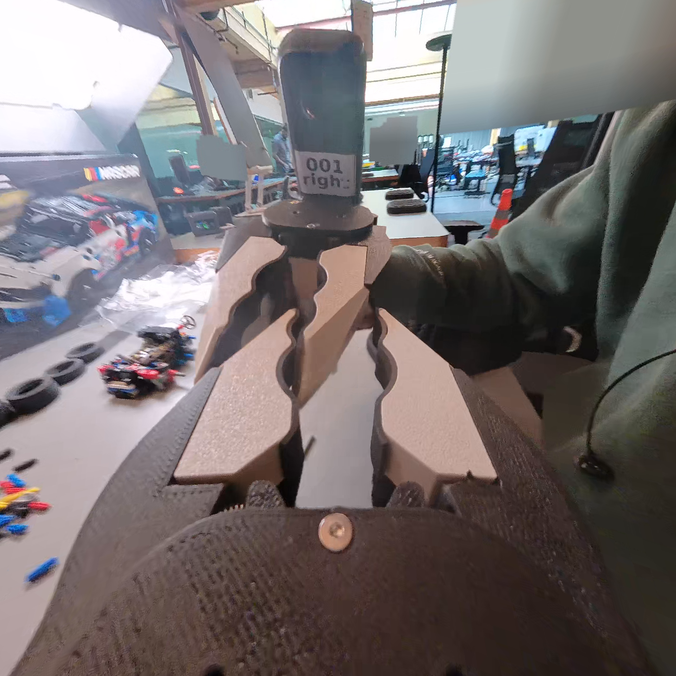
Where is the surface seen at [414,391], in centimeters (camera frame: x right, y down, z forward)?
(2.3, 1.6, 8.5)

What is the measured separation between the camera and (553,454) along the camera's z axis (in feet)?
0.726

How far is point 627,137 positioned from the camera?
0.664 ft

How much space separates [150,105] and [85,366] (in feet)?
18.436

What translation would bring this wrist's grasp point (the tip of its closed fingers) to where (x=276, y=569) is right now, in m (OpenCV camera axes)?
(-0.010, 0.052, -0.107)

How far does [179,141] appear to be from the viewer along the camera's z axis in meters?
4.278

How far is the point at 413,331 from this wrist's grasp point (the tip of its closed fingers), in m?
0.247

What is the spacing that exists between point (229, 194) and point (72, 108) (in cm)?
277.5

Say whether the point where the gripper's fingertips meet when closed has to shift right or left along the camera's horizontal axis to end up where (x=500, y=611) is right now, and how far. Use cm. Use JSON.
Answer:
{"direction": "right", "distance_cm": 2.4}

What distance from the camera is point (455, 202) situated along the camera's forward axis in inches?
180.20

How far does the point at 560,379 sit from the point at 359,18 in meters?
3.083

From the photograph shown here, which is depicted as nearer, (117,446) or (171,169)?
(117,446)

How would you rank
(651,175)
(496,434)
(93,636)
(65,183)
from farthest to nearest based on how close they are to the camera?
1. (65,183)
2. (651,175)
3. (496,434)
4. (93,636)

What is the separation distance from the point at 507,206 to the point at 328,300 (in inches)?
83.53

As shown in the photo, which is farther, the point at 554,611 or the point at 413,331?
the point at 413,331

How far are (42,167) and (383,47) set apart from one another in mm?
6185

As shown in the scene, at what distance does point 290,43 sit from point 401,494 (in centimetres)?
19.0

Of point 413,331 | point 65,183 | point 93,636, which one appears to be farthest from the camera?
point 65,183

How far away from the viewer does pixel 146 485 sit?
61mm

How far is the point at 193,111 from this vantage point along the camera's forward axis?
14.795 feet

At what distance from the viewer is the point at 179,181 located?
377.8 centimetres

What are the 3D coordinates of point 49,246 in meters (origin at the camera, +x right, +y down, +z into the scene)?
(-0.474, -0.150, 0.467)

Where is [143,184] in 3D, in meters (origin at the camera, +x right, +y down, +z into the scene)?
(-0.393, -0.311, 0.575)

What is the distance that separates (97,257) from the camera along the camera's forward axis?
52.6 cm

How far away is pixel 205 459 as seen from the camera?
6.6 centimetres

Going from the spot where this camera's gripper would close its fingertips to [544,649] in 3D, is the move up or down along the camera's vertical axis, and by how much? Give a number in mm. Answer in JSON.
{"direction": "down", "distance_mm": 57}

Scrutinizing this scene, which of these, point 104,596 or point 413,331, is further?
point 413,331
